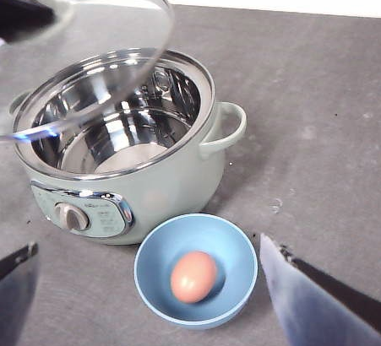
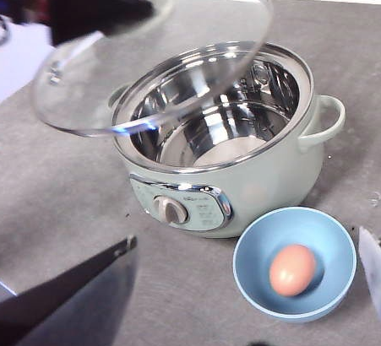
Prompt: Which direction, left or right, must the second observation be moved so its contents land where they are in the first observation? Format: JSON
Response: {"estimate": "left"}

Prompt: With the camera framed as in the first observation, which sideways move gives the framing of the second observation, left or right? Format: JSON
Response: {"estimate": "left"}

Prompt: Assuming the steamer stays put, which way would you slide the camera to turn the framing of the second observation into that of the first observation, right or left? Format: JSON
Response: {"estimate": "right"}

